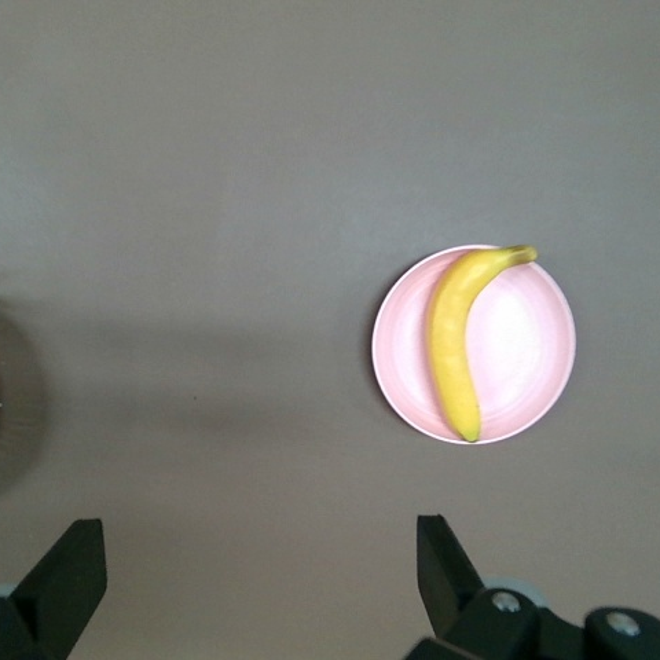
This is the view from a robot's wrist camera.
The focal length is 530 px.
For pointing at the yellow banana at [468, 275], the required shift in the wrist image is up.
Counting only the direction the gripper points, the yellow banana at [468, 275] is ahead of the jaw tips by 339 mm.
For the fingers to line up with the yellow banana at [468, 275], the hand should shift 174 mm right.
